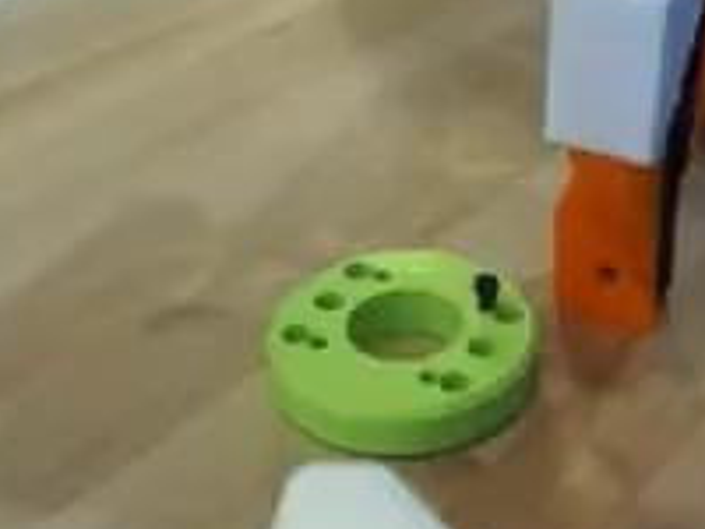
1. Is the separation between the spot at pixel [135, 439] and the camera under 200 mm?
no
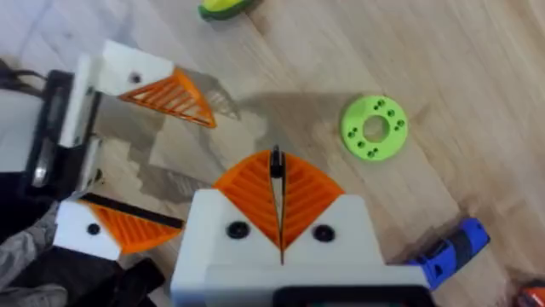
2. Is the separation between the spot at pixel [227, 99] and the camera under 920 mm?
yes
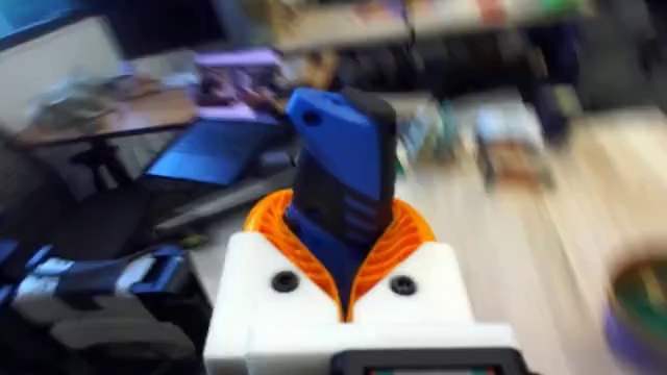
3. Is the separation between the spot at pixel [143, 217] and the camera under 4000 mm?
yes
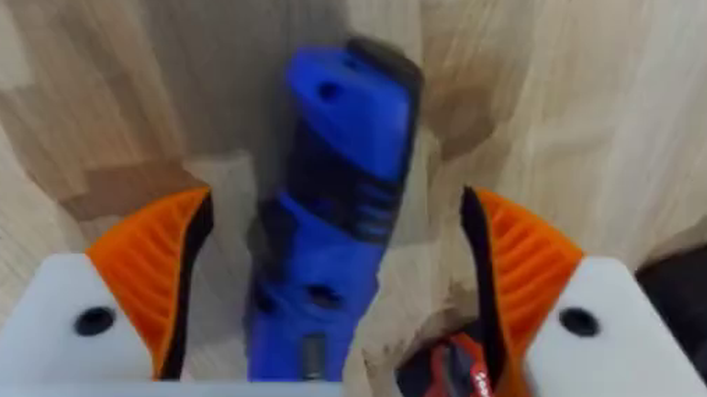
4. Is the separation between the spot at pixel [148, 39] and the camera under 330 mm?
yes
